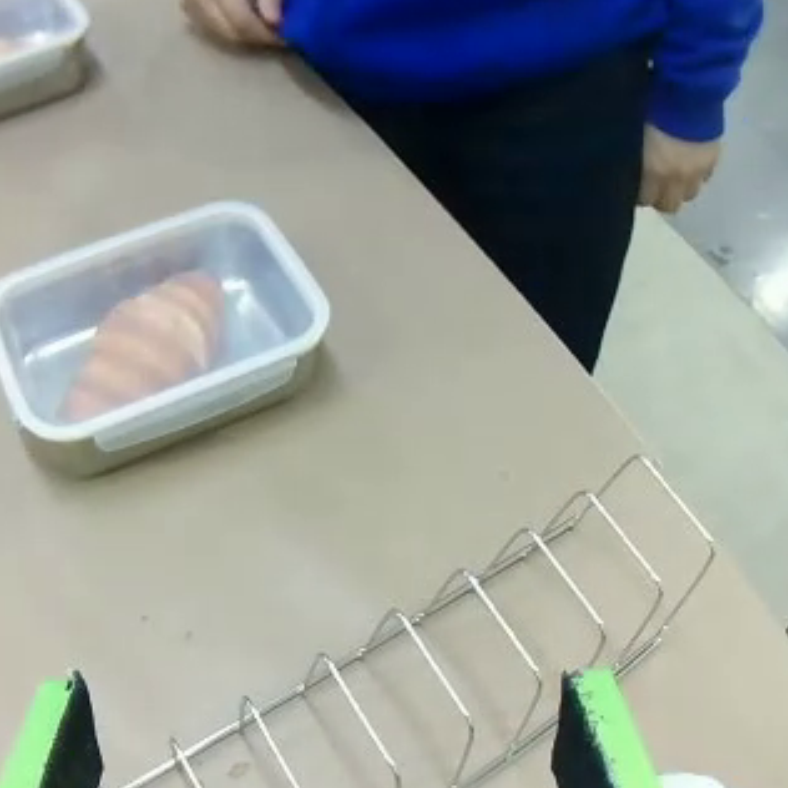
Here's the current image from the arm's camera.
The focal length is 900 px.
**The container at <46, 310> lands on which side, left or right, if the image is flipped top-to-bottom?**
left

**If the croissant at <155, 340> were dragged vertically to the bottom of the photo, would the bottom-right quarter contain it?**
no

